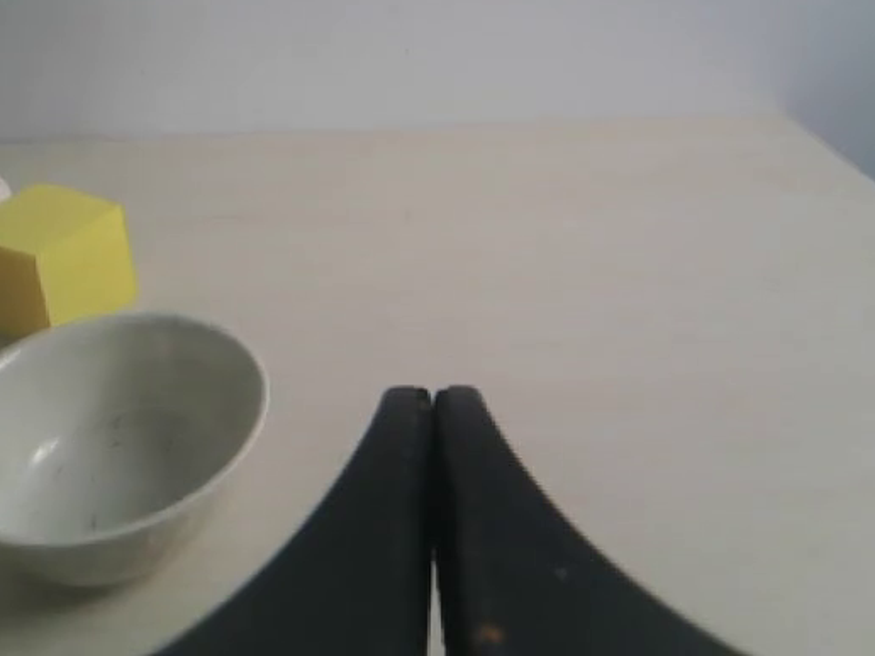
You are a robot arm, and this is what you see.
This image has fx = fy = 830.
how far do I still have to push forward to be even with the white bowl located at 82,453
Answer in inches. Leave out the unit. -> 8.1
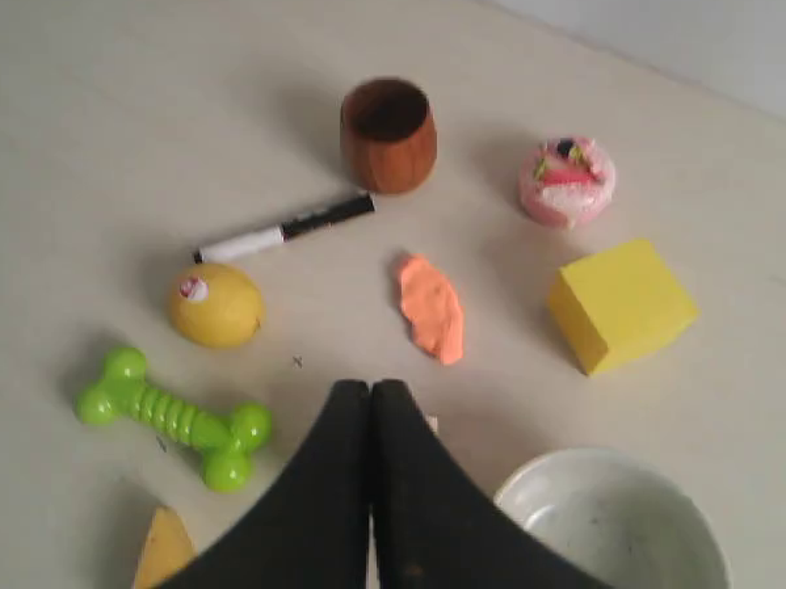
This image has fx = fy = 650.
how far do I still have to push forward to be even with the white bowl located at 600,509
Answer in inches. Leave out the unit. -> 8.0
